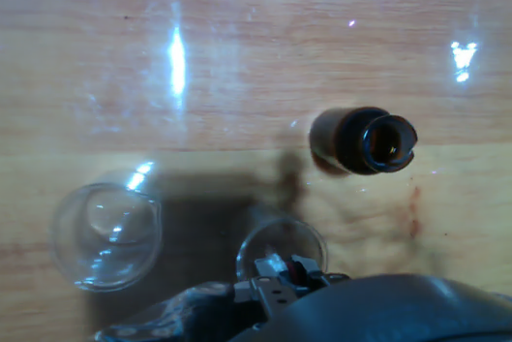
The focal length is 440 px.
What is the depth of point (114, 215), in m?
0.412
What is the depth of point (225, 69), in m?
0.407
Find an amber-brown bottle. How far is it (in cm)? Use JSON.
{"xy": [362, 138], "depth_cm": 32.3}
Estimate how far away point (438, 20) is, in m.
0.417
